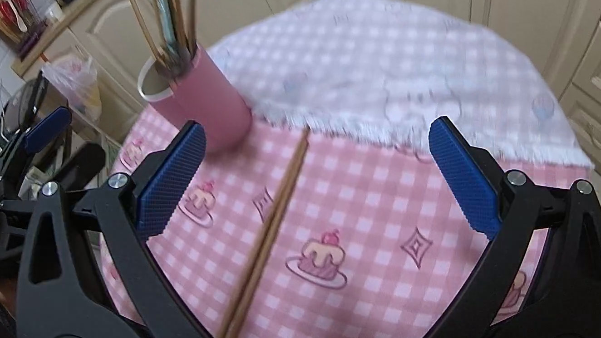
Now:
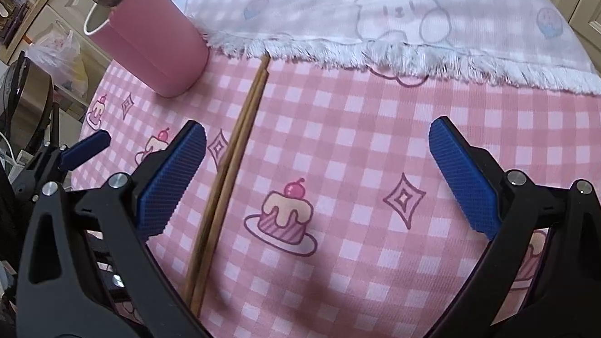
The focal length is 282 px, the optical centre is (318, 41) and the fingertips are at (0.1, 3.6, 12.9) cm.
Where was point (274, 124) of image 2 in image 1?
[314, 186]
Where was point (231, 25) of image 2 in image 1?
[272, 95]
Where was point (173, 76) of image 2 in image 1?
[222, 139]
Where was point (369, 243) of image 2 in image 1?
[388, 278]
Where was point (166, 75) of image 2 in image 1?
[216, 138]
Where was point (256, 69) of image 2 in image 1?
[297, 139]
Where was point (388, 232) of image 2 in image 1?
[403, 270]
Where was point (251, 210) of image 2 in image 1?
[292, 253]
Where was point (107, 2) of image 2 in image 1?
[169, 74]
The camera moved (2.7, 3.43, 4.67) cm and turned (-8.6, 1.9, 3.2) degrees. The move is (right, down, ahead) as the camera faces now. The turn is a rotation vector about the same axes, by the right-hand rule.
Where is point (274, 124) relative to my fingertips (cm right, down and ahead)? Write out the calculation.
In image 1: (314, 186)
Lens distortion: large, but it mostly cancels out here
Without the rotation = (314, 186) rotated by (8.6, -1.9, -3.2) degrees = (312, 136)
Shift in x = 312 - 274 = 38 px
Pixels from centre = 312 - 318 = -6 px
Depth = (focal length * move right - pixels from centre * move ahead) / shift = (282 * 2.7 - (-6) * 4.67) / 38 = (761.4 - (-28.02)) / 38 = 789.42 / 38 = 20.8 cm
Right of the camera ≈ -3.4 cm
Down from the camera ≈ 6.3 cm
Offset = (right, down, depth) - fingertips = (-3.4, 6.3, 20.8) - (0.1, 3.6, 12.9) = (-3.5, 2.7, 7.9) cm
Between the fingers? no
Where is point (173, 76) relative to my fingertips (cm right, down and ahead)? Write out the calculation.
In image 1: (222, 139)
Lens distortion: too large to triangulate
Depth ≈ 23.3 cm
Right of the camera ≈ -13.4 cm
Down from the camera ≈ 3.2 cm
Offset = (right, down, depth) - fingertips = (-13.4, 3.2, 23.3) - (0.1, 3.6, 12.9) = (-13.5, -0.4, 10.4) cm
Between the fingers? no
